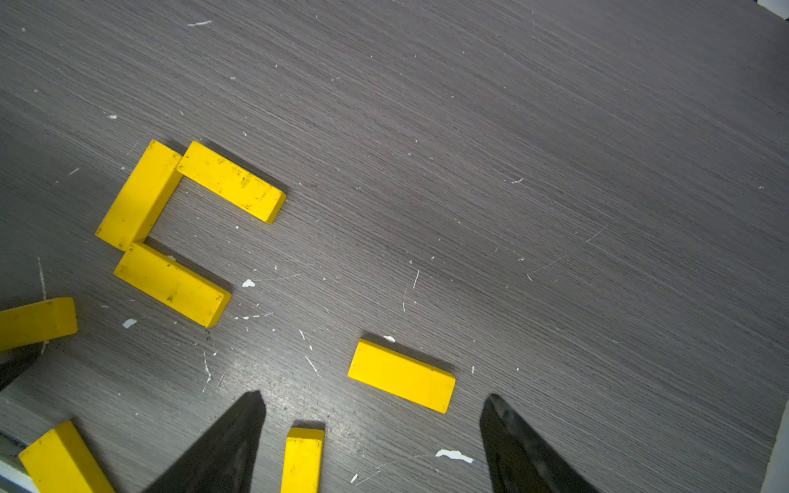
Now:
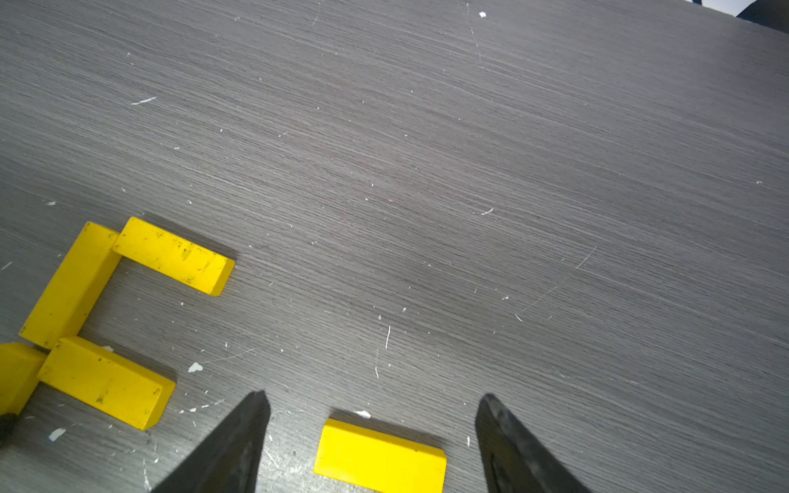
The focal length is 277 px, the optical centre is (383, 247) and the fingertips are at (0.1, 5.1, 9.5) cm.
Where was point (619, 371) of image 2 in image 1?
[604, 331]
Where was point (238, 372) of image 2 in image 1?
[285, 292]
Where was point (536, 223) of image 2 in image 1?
[559, 197]
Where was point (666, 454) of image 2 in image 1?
[628, 398]
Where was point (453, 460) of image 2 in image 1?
[459, 382]
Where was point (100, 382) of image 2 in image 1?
[170, 284]
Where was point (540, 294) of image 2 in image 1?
[551, 260]
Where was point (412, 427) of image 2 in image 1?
[428, 353]
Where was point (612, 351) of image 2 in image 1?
[601, 314]
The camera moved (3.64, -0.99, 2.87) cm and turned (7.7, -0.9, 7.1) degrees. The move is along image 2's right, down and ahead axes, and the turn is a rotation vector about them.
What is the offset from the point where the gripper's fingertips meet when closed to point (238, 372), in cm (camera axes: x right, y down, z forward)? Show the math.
In image 1: (285, 292)
Lens distortion: small
Without the rotation = (285, 292) rotated by (-7.7, 0.9, -7.1) degrees = (295, 343)
Shift in x = 295 - 238 = 57 px
Pixels from centre = 295 - 383 = -88 px
Depth = (focal length * move right - pixels from centre * move ahead) / shift = (277 * 3.64 - (-88) * 2.87) / 57 = (1008.28 - (-252.56)) / 57 = 1260.84 / 57 = 22.1 cm
Right of the camera ≈ -11.6 cm
Down from the camera ≈ 9.3 cm
Offset = (right, down, depth) - fingertips = (-11.6, 9.3, 22.1) - (0.1, 5.1, 9.5) = (-11.7, 4.2, 12.6) cm
If I closed now, would that point be between the fingertips? no
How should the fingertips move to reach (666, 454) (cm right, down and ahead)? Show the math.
In image 1: (628, 398)
Lens distortion: small
Without the rotation = (628, 398) rotated by (-7.7, 0.9, -7.1) degrees = (677, 417)
Shift in y = 417 - 454 = -37 px
Pixels from centre = 417 - 247 = 170 px
Depth = (focal length * move down - pixels from centre * move ahead) / shift = (277 * (-0.99) - 170 * 2.87) / (-37) = (-274.23 - 487.9) / (-37) = -762.13 / (-37) = 20.6 cm
Right of the camera ≈ 21.2 cm
Down from the camera ≈ 14.4 cm
Offset = (right, down, depth) - fingertips = (21.2, 14.4, 20.6) - (0.1, 5.1, 9.5) = (21.1, 9.3, 11.1) cm
If I closed now, would that point be between the fingertips? no
